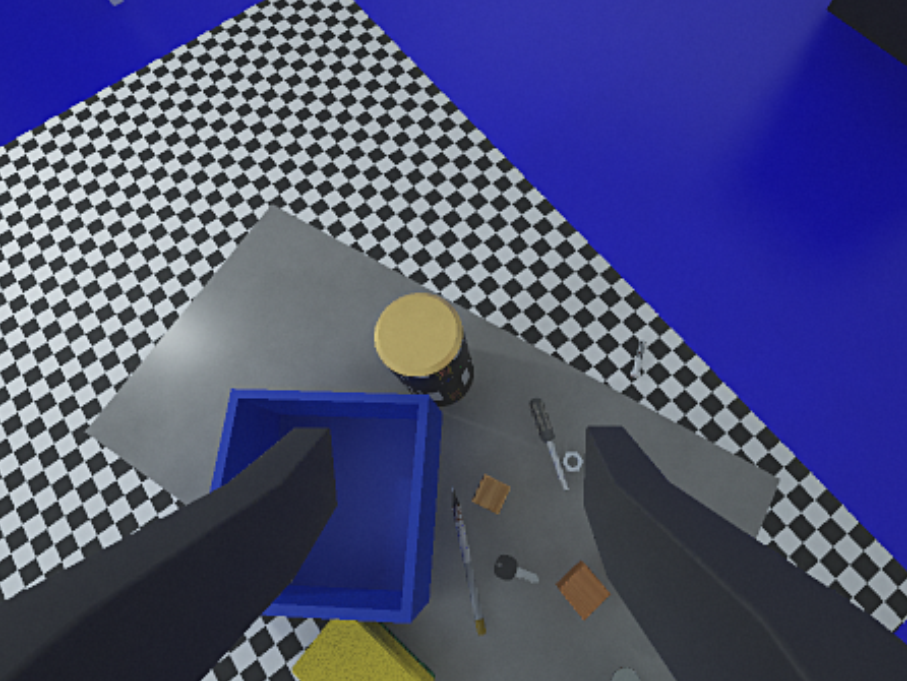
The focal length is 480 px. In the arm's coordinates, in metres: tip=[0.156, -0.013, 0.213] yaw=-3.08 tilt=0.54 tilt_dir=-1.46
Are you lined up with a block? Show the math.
Block: pixel (491, 494)
Where the gripper would land: (495, 493)
Gap right in the image: about -0.004 m
Gap up in the image: about -0.001 m
Image right, in the arm's axes = (cos(yaw), sin(yaw)) = (cos(-3.08), sin(-3.08)) = (-0.998, -0.062)
Image up, in the arm's axes = (-sin(yaw), cos(yaw)) = (0.062, -0.998)
Move = gap right * image right + gap up * image up = -0.004 * (-0.998, -0.062) + (-0.001) * (0.062, -0.998) = (0.004, 0.001) m
Target = tip + move = (0.156, -0.013) + (0.004, 0.001) = (0.160, -0.012) m
Distance to move = sqrt(0.004^2 + 0.001^2) = 0.004 m
Lined up (within 0.02 m)? 0.004 < 0.02, so yes
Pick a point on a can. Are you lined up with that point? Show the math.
Can: pixel (426, 346)
Where the gripper would land: (495, 493)
Gap right in the image: about -0.047 m
Gap up in the image: about 0.101 m
Image right, in the arm's axes = (cos(yaw), sin(yaw)) = (cos(-3.08), sin(-3.08)) = (-0.998, -0.062)
Image up, in the arm's axes = (-sin(yaw), cos(yaw)) = (0.062, -0.998)
Move = gap right * image right + gap up * image up = -0.047 * (-0.998, -0.062) + 0.101 * (0.062, -0.998) = (0.053, -0.098) m
Target = tip + move = (0.156, -0.013) + (0.053, -0.098) = (0.209, -0.111) m
Distance to move = sqrt(0.053^2 + (-0.098)^2) = 0.111 m
Lined up (within 0.02 m)? 0.111 >= 0.02, so no
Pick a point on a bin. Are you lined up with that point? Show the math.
Bin: pixel (367, 492)
Where the gripper would land: (495, 493)
Gap right in the image: about -0.117 m
Gap up in the image: about 0.001 m
Image right, in the arm's axes = (cos(yaw), sin(yaw)) = (cos(-3.08), sin(-3.08)) = (-0.998, -0.062)
Image up, in the arm's axes = (-sin(yaw), cos(yaw)) = (0.062, -0.998)
Move = gap right * image right + gap up * image up = -0.117 * (-0.998, -0.062) + 0.001 * (0.062, -0.998) = (0.117, 0.006) m
Target = tip + move = (0.156, -0.013) + (0.117, 0.006) = (0.273, -0.007) m
Distance to move = sqrt(0.117^2 + 0.006^2) = 0.117 m
Lined up (within 0.02 m)? 0.117 >= 0.02, so no
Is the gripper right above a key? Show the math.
Key: pixel (513, 570)
Where the gripper would land: (495, 493)
Gap right in the image: about 0.014 m
Gap up in the image: about -0.062 m
Image right, in the arm's axes = (cos(yaw), sin(yaw)) = (cos(-3.08), sin(-3.08)) = (-0.998, -0.062)
Image up, in the arm's axes = (-sin(yaw), cos(yaw)) = (0.062, -0.998)
Move = gap right * image right + gap up * image up = 0.014 * (-0.998, -0.062) + (-0.062) * (0.062, -0.998) = (-0.018, 0.061) m
Target = tip + move = (0.156, -0.013) + (-0.018, 0.061) = (0.138, 0.048) m
Distance to move = sqrt((-0.018)^2 + 0.061^2) = 0.064 m
Lined up (within 0.02 m)? 0.064 >= 0.02, so no
